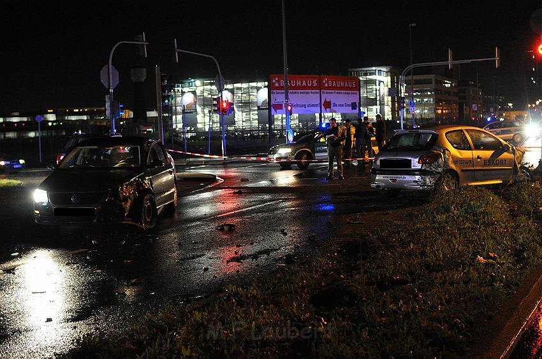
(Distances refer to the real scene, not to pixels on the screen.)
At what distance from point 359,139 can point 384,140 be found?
0.92 meters

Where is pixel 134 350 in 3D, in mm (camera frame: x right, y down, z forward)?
(-950, 1189, 4402)

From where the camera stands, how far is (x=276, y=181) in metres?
19.0

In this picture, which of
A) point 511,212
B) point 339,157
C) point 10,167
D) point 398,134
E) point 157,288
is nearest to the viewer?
point 157,288

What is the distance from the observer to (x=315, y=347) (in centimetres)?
440

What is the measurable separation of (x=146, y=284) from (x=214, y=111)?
94.5 feet

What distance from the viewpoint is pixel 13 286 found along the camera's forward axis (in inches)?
276

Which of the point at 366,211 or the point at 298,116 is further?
the point at 298,116

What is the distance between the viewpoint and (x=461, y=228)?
849cm

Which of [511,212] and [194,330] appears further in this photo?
[511,212]

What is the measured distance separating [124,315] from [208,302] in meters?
0.80

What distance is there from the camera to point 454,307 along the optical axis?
520cm

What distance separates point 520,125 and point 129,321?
35.9 meters

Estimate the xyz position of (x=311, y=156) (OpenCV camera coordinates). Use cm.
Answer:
(154, -89, 2412)

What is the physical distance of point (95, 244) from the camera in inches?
372

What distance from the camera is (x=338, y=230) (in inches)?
388

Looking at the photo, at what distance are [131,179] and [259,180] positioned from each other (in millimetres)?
9788

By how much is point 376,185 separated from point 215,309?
29.2ft

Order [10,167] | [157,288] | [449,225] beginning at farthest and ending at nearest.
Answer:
[10,167]
[449,225]
[157,288]

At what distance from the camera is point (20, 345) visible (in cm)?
499

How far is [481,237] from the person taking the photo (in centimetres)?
778

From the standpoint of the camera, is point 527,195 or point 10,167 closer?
point 527,195

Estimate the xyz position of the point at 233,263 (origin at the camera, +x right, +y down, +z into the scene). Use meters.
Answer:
(-0.47, 1.03, 7.82)
